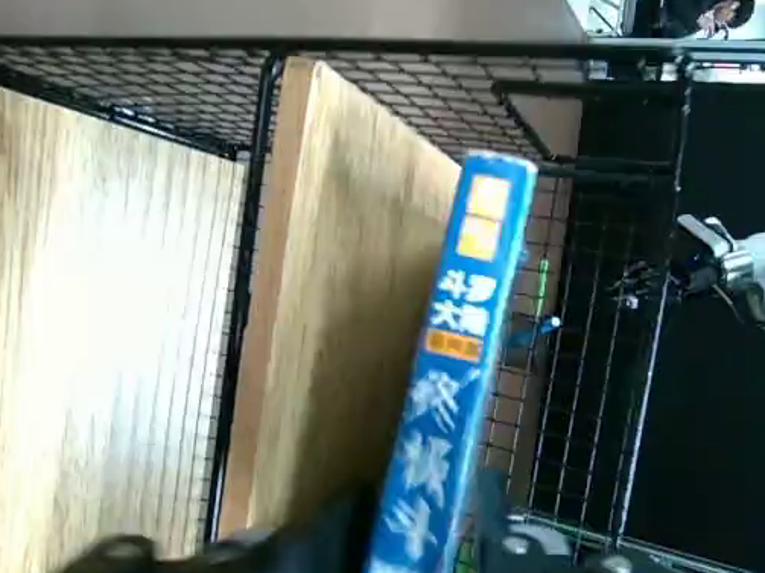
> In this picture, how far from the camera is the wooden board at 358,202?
Approximately 169 mm.
